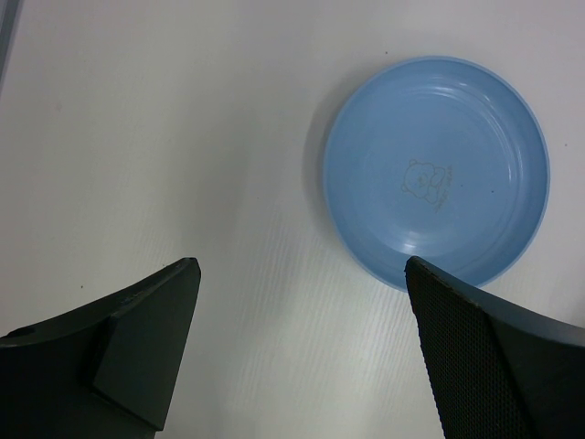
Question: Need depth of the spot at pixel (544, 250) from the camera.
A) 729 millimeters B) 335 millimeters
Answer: B) 335 millimeters

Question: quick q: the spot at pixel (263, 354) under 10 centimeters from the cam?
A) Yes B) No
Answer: B) No

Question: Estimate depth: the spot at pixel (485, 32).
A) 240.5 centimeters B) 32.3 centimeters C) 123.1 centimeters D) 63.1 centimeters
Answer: B) 32.3 centimeters

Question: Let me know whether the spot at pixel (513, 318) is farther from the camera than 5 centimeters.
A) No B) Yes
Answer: B) Yes

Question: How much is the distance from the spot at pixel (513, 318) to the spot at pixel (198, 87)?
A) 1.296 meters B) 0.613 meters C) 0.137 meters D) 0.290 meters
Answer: D) 0.290 meters

